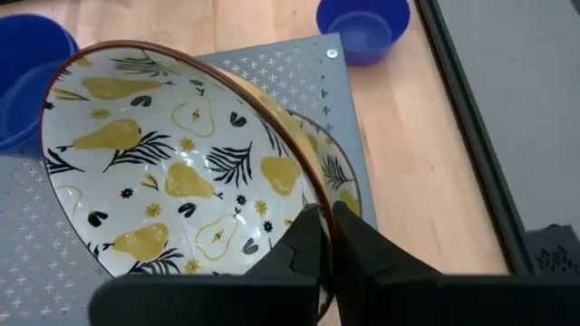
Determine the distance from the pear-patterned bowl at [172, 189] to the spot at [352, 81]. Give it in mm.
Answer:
310 mm or so.
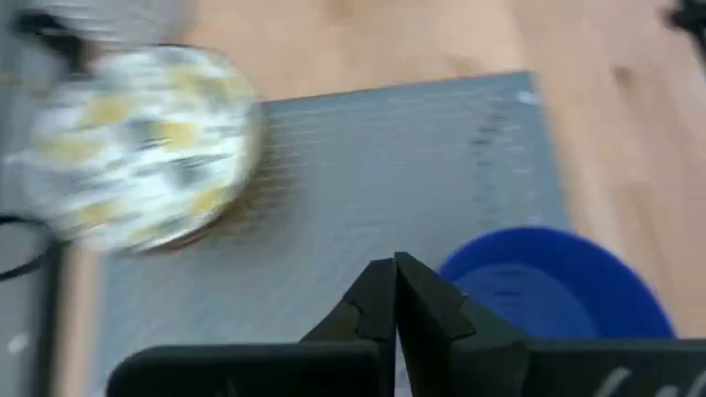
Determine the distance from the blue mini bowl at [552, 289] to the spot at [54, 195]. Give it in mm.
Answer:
274 mm or so.
